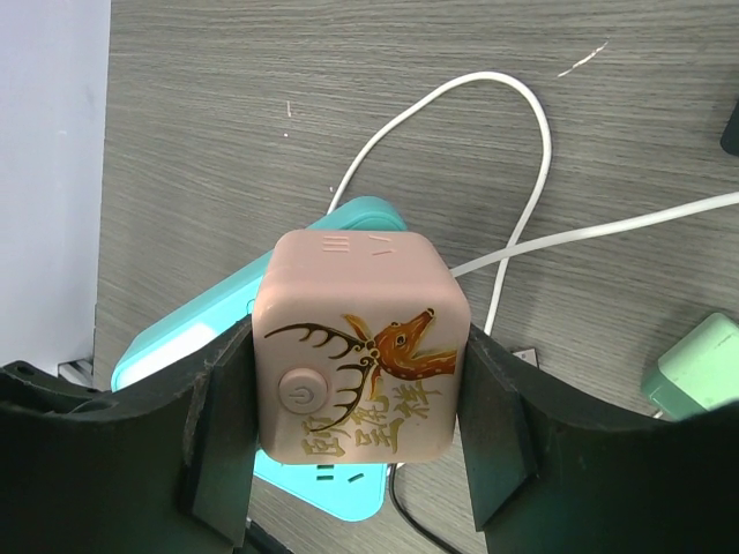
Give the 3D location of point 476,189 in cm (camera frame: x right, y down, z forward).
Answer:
(5.7, -4.7, 24.7)

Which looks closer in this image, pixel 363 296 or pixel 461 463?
pixel 363 296

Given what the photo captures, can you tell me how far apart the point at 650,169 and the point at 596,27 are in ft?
0.233

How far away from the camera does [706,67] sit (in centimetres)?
18.9

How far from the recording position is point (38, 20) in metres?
0.427

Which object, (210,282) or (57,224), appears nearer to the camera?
(210,282)

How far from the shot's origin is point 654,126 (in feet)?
0.657

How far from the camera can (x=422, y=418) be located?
0.121 metres

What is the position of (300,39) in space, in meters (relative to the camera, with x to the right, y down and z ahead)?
(-0.047, -0.158, 0.300)

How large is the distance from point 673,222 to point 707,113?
0.153ft

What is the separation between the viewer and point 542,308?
23.5cm

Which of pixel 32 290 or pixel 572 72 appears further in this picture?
pixel 32 290

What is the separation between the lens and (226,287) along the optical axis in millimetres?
183

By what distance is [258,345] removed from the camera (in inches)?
4.45

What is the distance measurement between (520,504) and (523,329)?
0.165 meters

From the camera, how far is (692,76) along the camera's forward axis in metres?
0.191

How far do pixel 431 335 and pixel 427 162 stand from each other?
16.9 cm

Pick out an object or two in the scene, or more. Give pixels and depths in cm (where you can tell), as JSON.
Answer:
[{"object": "cube", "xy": [359, 346], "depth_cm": 11.2}, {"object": "teal strip", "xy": [191, 346]}]
